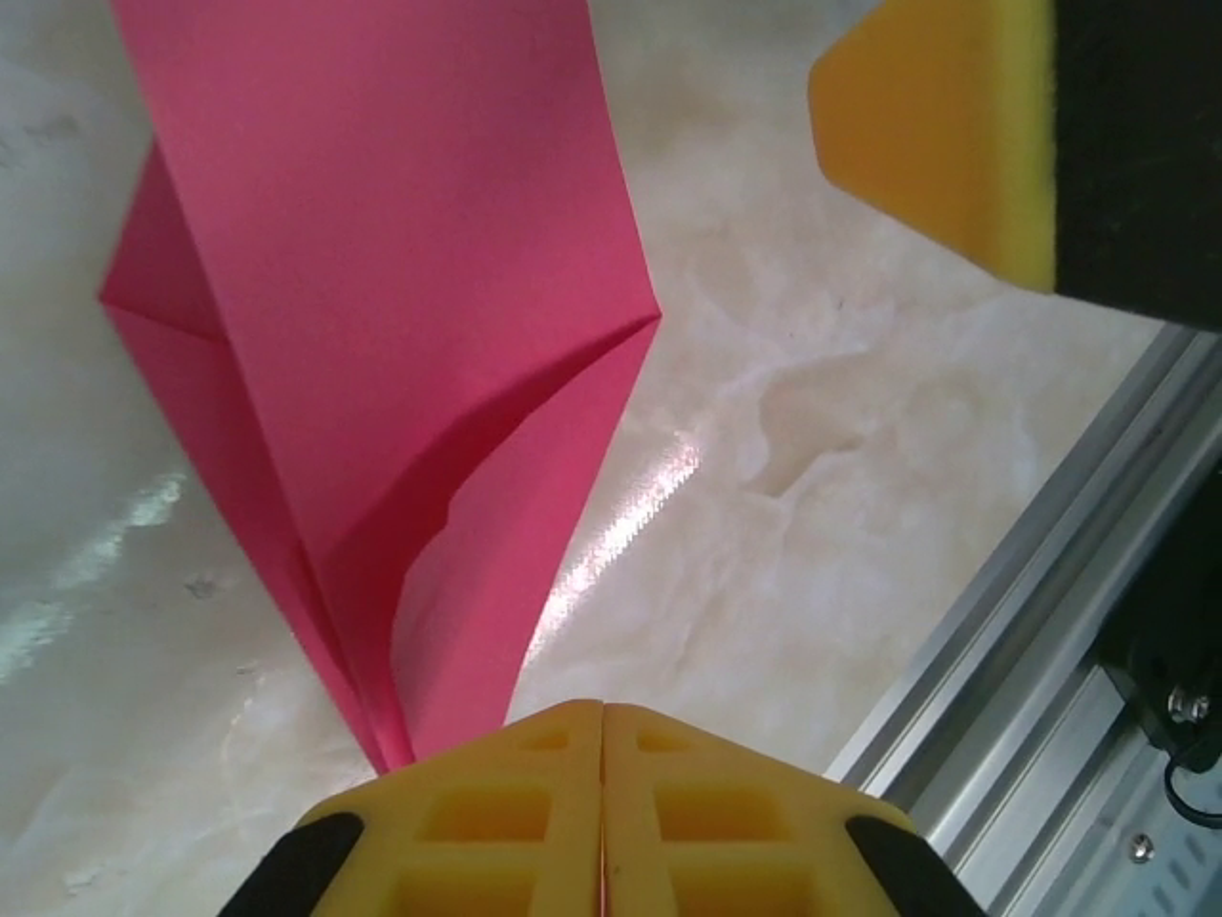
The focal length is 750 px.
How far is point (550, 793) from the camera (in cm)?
6.9
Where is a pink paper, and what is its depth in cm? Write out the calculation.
Pixel: (379, 297)
Opposite edges: (149, 383), (631, 383)
Apparent span = 631 − 149 = 482 px
True span ≈ 9.2 cm
Depth = focal length × true span ÷ apparent span = 750 × 9.2 ÷ 482 = 14.3 cm
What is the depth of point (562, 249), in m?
0.15
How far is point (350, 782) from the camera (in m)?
0.15
